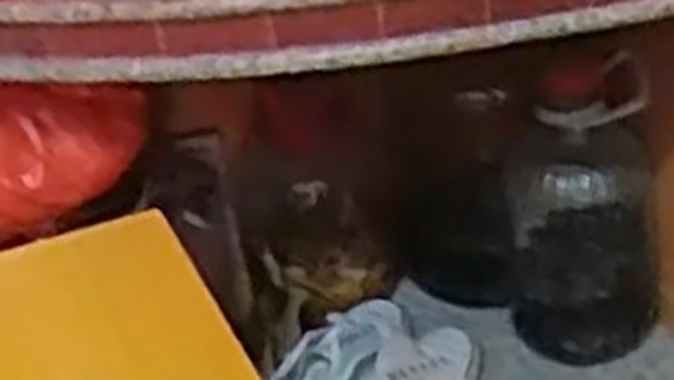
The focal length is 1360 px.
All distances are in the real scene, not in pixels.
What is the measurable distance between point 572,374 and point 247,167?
0.46m

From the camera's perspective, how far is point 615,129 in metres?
1.32

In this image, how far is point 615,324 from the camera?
1411mm

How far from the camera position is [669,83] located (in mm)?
1282

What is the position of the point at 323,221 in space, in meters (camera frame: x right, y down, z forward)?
(-0.015, 0.037, 1.613)

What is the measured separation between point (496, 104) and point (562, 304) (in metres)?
0.22

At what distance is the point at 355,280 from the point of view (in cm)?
154.7

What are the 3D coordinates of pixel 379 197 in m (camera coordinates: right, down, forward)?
(0.049, 0.009, 1.562)

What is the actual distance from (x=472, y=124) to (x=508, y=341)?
0.778 ft

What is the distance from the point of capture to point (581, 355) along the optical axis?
4.678 ft

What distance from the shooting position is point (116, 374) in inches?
24.60

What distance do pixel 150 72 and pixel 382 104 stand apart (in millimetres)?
499

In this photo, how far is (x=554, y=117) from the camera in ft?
4.40

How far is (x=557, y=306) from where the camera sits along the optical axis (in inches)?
55.64

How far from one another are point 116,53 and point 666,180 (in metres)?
0.59

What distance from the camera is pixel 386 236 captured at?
158.9 cm

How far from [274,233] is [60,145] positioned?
49.3 cm

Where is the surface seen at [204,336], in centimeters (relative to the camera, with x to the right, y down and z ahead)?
(-6.3, 7.0, 65.7)
